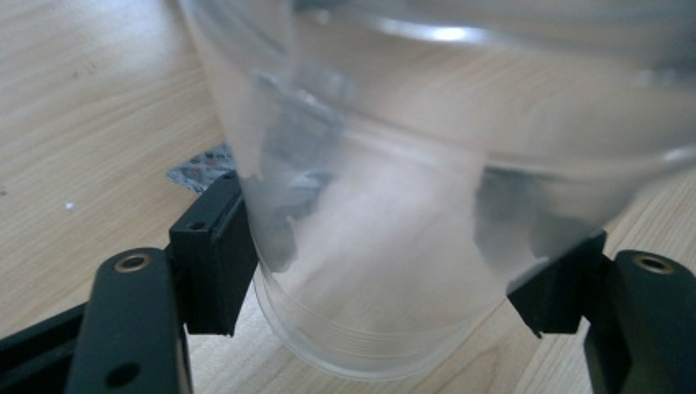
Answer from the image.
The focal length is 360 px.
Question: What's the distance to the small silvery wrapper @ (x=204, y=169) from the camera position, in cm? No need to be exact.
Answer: 16 cm.

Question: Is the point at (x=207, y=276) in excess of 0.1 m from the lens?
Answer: No.

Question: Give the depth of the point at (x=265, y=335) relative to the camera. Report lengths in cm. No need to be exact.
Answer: 15 cm.

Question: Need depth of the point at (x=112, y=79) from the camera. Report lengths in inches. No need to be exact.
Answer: 8 in.

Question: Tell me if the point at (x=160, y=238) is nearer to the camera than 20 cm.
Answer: Yes.

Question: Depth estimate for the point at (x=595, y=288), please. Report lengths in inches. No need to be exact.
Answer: 3 in.

